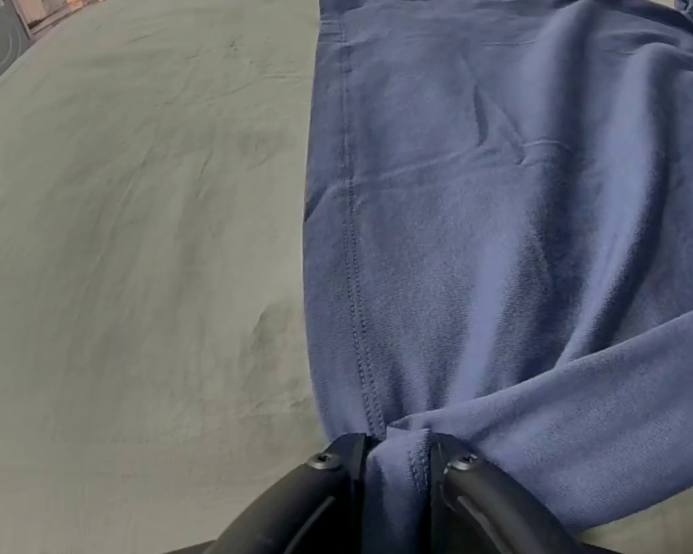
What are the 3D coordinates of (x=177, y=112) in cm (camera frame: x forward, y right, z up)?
(23.2, -11.9, 11.1)

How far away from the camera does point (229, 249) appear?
16.9 centimetres

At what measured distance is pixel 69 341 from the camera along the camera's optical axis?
155 mm

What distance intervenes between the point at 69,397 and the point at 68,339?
0.03 m

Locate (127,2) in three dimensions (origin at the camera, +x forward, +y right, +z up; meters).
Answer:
(0.575, -0.477, 0.560)

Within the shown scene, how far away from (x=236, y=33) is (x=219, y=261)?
26.0cm

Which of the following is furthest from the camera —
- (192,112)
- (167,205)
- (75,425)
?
(192,112)

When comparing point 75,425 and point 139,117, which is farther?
point 139,117

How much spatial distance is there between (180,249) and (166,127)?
0.354 feet

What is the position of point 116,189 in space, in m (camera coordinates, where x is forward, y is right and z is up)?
(0.200, -0.139, 0.051)

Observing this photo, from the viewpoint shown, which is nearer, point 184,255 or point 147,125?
point 184,255

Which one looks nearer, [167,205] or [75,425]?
[75,425]

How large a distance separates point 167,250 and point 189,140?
0.08 m

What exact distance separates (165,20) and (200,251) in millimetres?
423

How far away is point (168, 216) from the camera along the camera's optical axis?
0.18 meters

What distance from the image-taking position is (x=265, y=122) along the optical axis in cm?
20.7

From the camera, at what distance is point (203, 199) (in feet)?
0.60

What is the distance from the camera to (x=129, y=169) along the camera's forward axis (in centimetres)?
20.7

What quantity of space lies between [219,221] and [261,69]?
14.0 centimetres

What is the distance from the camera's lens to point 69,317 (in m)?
0.16

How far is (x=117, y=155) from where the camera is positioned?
21.8 centimetres

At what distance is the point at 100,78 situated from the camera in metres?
0.31

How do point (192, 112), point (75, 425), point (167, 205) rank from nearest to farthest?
point (75, 425)
point (167, 205)
point (192, 112)
